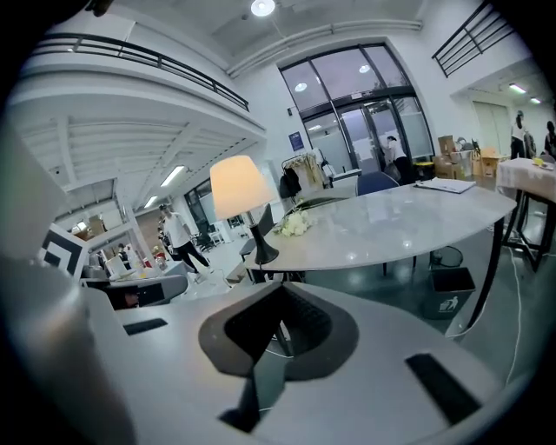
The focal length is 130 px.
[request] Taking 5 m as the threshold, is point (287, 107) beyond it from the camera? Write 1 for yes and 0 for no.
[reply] 0
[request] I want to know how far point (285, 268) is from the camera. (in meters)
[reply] Close to 0.385 m.
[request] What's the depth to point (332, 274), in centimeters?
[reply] That's 120.3 cm.
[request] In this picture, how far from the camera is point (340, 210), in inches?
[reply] Somewhere near 27.5 in.
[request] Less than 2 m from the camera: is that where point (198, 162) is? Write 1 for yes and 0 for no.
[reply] 0
